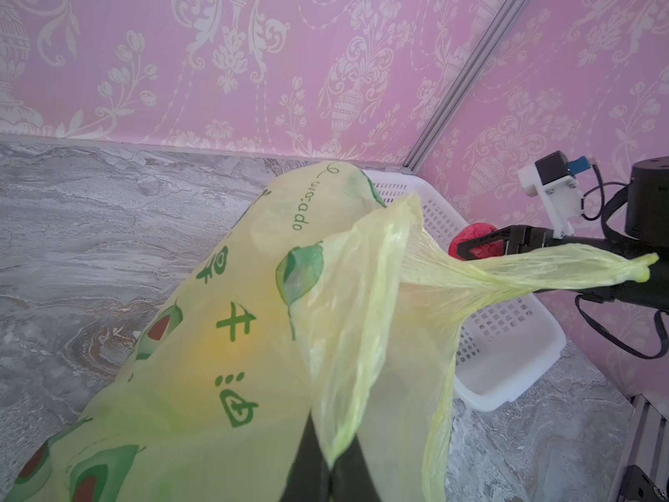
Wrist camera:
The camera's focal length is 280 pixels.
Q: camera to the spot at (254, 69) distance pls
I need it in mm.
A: ~488 millimetres
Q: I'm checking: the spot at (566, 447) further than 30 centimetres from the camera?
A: Yes
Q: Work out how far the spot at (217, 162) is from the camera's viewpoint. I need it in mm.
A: ~509 millimetres
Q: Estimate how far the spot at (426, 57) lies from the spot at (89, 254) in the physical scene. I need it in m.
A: ~0.733 metres
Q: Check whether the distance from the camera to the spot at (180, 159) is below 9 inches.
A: No
